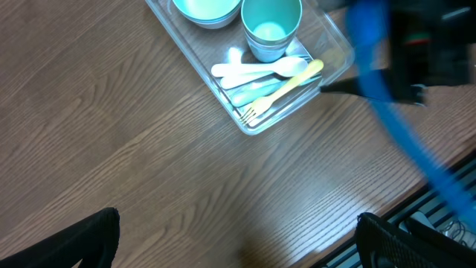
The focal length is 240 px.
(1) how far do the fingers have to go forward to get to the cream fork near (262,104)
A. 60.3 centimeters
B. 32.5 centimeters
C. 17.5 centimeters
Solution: B
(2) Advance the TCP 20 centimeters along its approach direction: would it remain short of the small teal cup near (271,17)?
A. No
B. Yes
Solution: B
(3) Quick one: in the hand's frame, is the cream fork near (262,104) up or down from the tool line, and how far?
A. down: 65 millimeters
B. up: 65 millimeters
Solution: A
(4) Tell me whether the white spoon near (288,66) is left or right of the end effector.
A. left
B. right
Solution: B
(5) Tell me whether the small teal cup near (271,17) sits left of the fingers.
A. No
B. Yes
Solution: A
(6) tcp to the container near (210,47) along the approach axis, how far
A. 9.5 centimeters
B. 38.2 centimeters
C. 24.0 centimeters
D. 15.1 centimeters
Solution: B
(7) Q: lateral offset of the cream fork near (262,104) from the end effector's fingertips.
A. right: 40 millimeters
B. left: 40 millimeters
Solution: A
